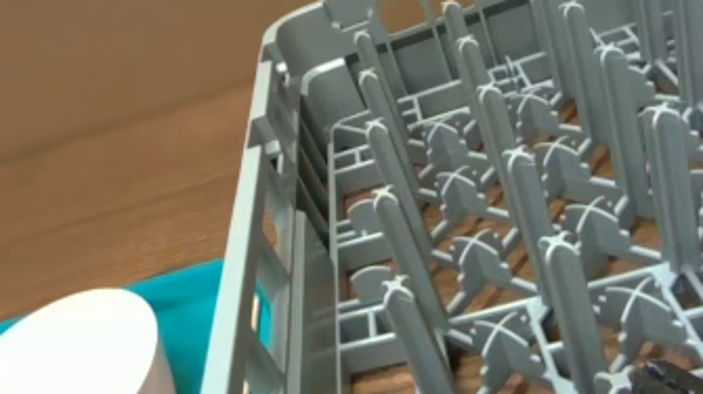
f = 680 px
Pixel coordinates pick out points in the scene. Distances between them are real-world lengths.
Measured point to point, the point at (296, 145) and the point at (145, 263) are 15.6 centimeters apart.
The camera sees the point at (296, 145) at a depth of 37.6 centimeters.
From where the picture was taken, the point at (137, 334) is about 31.9 centimeters away.
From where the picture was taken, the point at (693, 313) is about 27.2 centimeters away.
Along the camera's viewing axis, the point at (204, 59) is 63.2 centimeters out.
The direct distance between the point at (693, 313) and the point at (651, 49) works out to 19.6 centimeters.
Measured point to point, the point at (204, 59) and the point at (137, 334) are 37.1 centimeters apart.
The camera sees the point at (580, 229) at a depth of 30.5 centimeters.
